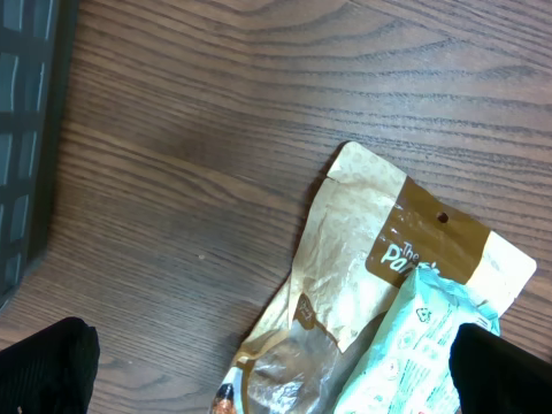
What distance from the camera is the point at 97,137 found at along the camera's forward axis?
9.61 inches

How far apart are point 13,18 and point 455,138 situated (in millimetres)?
244

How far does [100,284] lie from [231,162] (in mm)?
132

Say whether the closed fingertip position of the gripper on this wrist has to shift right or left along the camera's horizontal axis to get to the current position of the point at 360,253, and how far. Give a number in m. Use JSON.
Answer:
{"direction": "right", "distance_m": 0.052}

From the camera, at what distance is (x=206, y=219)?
25.4 centimetres

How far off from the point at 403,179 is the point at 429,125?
39 millimetres

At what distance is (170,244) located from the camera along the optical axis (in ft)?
0.85

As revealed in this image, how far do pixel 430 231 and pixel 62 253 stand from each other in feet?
0.82

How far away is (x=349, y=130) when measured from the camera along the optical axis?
0.781 feet

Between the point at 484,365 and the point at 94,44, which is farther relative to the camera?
the point at 94,44

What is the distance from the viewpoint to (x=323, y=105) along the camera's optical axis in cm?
23.5

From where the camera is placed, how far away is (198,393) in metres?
0.28

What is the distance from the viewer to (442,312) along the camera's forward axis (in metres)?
0.22

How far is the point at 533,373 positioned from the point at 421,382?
175 mm

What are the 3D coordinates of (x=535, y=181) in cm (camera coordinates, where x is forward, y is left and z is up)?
(24.1, -16.7, 1.7)

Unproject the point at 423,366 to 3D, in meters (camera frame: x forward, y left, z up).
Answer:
(0.219, -0.087, -0.094)

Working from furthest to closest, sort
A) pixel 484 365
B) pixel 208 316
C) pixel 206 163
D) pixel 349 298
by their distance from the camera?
pixel 208 316 > pixel 206 163 > pixel 349 298 > pixel 484 365

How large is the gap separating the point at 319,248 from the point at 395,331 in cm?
6.3

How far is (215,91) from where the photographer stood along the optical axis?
236mm

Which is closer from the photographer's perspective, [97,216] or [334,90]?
[334,90]

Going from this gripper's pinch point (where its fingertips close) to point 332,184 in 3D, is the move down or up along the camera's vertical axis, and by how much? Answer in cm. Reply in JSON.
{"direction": "up", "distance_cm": 4.8}

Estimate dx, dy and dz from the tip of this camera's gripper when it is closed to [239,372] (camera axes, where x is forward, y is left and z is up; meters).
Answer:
(0.148, 0.021, -0.074)

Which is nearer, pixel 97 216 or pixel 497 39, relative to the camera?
pixel 497 39

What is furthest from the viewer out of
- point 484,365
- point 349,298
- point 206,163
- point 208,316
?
point 208,316

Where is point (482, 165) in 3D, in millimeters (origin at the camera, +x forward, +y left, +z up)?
(240, -132, 27)

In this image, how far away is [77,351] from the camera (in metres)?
0.09

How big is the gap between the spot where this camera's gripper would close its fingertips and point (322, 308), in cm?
13.8
